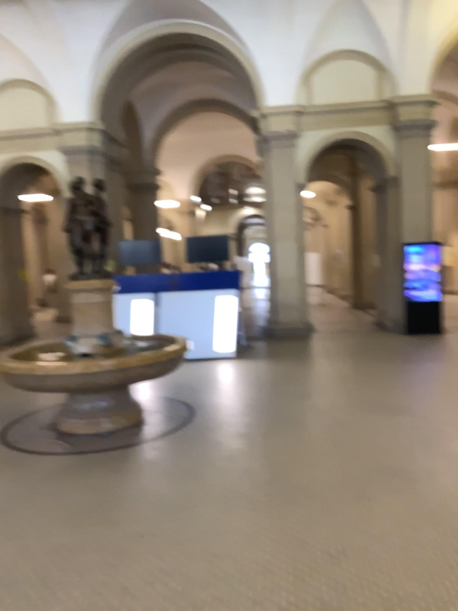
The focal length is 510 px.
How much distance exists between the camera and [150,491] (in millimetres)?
3623

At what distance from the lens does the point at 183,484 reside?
12.2 feet

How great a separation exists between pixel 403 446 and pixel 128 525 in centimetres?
236

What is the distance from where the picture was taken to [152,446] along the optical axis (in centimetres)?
451

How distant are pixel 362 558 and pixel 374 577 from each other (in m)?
0.17

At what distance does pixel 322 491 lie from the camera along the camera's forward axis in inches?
139

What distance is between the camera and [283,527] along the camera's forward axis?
306cm

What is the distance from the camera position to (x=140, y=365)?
472cm

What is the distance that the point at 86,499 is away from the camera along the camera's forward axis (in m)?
3.56

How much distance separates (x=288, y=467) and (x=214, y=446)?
771 mm

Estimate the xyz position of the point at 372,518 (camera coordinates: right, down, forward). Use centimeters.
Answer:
(88, 133, 313)

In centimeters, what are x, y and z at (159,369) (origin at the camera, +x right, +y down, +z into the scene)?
(-64, 67, 486)

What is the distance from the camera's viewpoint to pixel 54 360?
14.9 feet

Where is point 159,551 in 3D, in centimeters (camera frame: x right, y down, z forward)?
(-38, 141, 287)

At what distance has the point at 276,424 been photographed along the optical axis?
16.3 ft

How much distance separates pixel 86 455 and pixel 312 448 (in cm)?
192
